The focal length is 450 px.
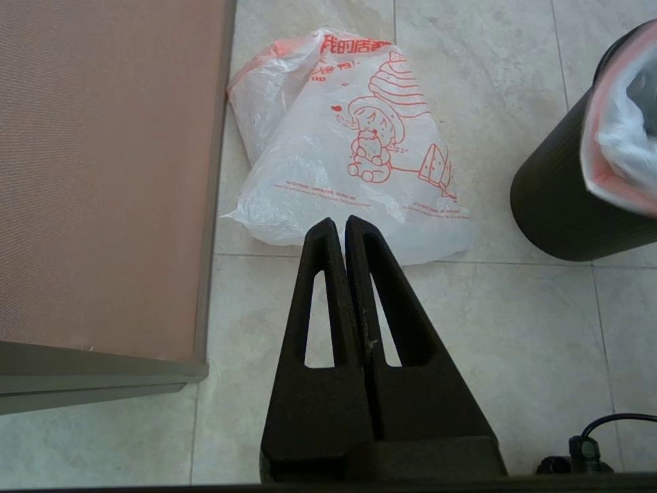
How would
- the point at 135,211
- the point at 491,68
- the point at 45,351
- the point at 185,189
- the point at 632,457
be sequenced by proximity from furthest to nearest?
the point at 491,68 > the point at 632,457 > the point at 185,189 > the point at 135,211 > the point at 45,351

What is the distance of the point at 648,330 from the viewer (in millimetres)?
717

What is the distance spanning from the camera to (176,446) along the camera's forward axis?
611 mm

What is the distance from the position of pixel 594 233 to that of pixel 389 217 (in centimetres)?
27.3

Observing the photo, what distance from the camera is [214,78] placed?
0.669 meters

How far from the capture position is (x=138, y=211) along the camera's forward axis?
38.5 centimetres

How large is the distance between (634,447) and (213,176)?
0.739 m

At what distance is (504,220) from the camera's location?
758 millimetres

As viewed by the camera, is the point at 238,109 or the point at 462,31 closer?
the point at 238,109

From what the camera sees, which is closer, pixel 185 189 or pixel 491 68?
pixel 185 189

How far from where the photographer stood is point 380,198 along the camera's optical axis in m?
0.621

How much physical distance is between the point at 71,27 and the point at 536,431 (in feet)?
2.402

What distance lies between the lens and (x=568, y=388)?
26.96 inches

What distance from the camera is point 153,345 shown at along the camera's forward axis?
1.417ft

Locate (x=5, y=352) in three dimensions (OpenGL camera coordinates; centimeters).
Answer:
(-15.9, -5.2, -21.0)

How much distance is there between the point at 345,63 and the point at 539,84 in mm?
389

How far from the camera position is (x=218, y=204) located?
72.3 centimetres

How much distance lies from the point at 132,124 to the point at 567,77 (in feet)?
2.724

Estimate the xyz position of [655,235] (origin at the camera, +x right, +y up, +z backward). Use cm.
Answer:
(39.0, 1.3, -55.7)

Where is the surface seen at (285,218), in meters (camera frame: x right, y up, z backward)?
(-0.052, 0.034, -0.527)

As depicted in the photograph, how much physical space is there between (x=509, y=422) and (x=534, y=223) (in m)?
0.300

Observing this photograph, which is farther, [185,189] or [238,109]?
[238,109]

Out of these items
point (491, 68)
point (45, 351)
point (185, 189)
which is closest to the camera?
point (45, 351)
